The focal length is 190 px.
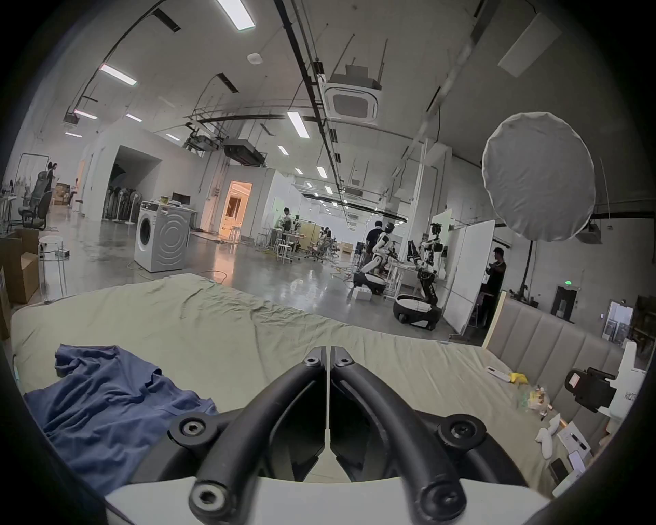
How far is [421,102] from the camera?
3.451 metres

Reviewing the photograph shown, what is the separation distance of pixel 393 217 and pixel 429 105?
4249 millimetres

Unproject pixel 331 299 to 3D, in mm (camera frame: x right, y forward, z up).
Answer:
(59, 3058, -573)

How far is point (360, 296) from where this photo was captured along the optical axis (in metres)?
3.347

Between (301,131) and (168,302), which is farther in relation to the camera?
(301,131)

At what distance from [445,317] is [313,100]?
16.021 feet

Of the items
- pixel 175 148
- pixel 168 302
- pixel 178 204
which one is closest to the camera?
pixel 168 302

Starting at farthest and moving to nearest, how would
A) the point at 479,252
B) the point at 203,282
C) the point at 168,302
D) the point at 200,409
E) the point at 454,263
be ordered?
the point at 454,263 > the point at 479,252 > the point at 203,282 > the point at 168,302 > the point at 200,409

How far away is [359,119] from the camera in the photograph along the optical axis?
298.7 centimetres

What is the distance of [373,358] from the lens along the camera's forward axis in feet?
2.257

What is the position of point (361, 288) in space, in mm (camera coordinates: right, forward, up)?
(598, 3428, -455)

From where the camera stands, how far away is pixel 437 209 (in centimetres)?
542.2

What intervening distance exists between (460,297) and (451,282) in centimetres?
55.1

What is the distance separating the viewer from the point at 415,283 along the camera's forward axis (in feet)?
16.156

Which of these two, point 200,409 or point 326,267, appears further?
point 326,267

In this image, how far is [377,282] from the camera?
390.9 centimetres

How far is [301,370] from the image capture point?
0.267 ft

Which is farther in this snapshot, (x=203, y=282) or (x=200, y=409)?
(x=203, y=282)

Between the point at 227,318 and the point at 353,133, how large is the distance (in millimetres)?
7194

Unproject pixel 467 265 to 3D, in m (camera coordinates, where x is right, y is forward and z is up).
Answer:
(2.275, 2.660, -0.036)

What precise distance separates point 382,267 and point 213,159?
7130 mm

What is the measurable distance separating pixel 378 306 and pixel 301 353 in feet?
9.039

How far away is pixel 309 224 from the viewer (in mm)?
6971
